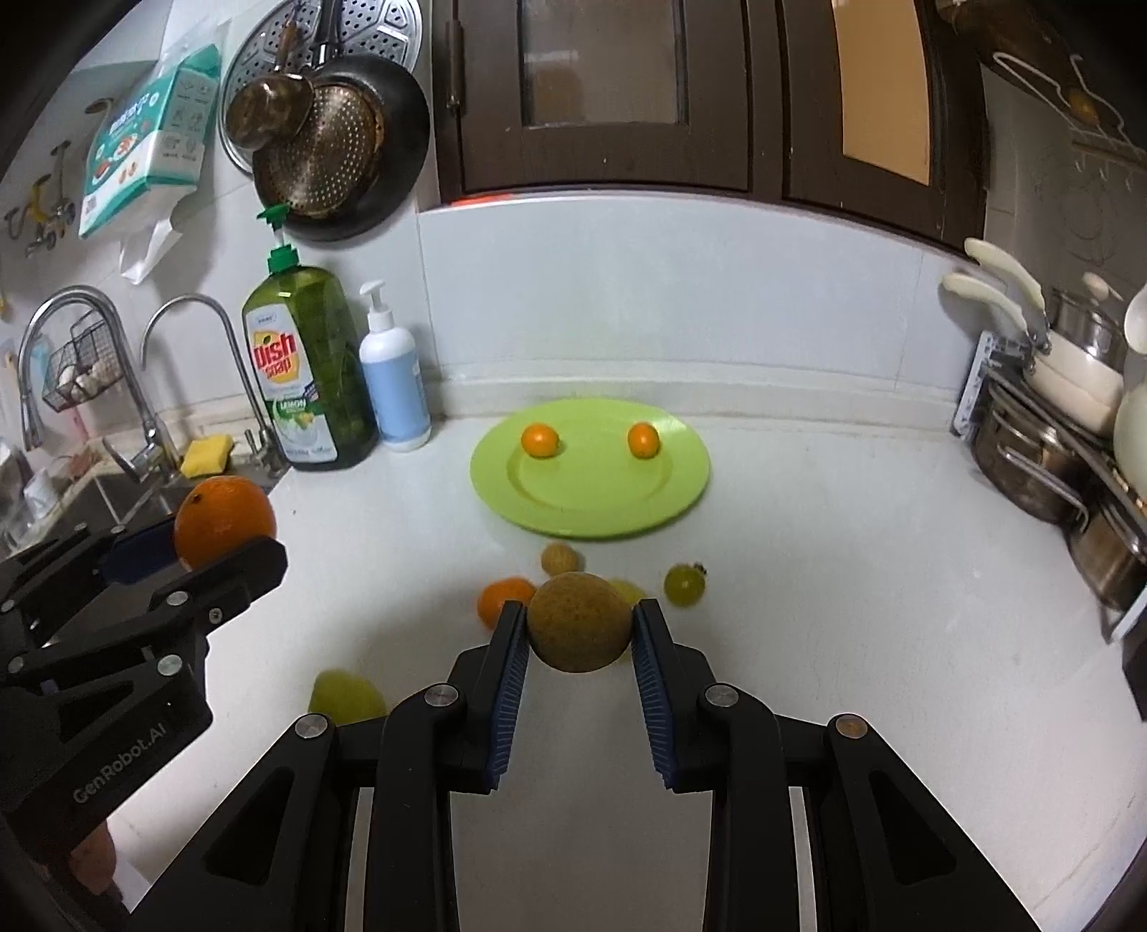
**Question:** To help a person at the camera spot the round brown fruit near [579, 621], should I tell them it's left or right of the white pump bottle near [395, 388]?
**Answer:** right

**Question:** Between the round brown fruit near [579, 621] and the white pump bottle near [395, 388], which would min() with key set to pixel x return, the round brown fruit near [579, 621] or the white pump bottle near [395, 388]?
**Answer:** the white pump bottle

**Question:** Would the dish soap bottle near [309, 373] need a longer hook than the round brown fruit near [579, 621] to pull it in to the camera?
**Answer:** yes

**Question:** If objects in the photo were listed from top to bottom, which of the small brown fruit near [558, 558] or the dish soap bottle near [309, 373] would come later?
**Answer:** the small brown fruit

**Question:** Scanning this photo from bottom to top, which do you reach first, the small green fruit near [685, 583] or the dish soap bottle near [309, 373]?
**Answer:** the small green fruit

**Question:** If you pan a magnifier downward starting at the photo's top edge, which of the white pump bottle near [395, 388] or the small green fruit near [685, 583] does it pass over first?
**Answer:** the white pump bottle

